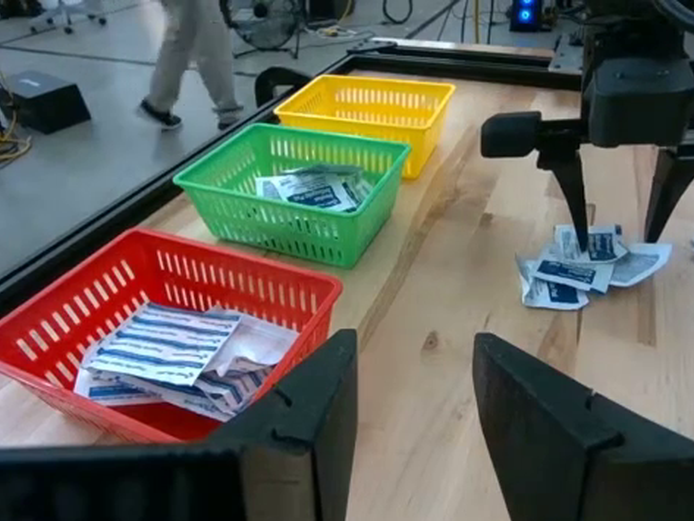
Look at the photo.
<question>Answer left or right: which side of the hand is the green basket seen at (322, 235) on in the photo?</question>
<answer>Left</answer>
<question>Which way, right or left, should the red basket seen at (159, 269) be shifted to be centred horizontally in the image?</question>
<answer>Right</answer>
